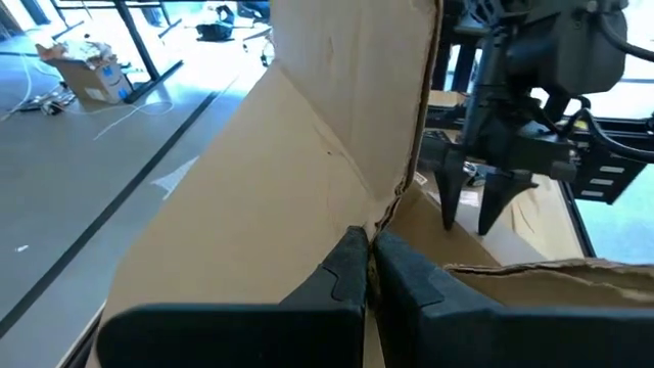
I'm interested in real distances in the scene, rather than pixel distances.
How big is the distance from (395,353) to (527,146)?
0.971 ft

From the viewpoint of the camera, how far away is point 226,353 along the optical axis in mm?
36

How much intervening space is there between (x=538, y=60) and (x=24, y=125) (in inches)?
132.43

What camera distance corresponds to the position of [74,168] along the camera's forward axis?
6.880ft

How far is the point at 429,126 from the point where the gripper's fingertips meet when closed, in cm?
77.0

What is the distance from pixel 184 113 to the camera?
8.093 feet

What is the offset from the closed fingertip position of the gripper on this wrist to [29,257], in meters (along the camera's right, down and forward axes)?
(-1.509, 0.334, 1.520)

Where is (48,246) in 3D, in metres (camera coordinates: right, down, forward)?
(-1.436, 0.309, 1.669)

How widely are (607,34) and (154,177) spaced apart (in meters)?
2.154

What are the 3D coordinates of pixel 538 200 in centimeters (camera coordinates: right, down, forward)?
(41.5, 2.9, 65.3)

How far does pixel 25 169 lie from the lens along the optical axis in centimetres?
212.0

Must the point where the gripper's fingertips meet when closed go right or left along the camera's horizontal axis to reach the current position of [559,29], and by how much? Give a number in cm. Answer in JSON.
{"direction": "right", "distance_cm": 16.8}

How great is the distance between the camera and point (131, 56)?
285.2 cm

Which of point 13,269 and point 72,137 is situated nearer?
point 13,269

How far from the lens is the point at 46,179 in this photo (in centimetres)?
203.3

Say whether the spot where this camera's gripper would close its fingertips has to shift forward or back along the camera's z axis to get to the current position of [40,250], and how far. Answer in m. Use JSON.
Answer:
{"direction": "forward", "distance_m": 1.542}

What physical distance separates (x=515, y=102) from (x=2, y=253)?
2312 millimetres

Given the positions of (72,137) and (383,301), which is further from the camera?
(72,137)

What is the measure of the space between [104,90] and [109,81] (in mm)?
81

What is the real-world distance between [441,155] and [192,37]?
3805mm

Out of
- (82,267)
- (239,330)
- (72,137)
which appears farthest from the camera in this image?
(72,137)

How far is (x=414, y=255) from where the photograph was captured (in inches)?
3.25

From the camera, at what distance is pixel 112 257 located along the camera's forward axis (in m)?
1.602

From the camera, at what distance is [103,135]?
2335 millimetres

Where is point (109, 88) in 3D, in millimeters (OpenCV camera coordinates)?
(-1679, -747, 2498)

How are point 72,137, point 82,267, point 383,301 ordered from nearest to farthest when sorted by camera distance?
point 383,301 < point 82,267 < point 72,137
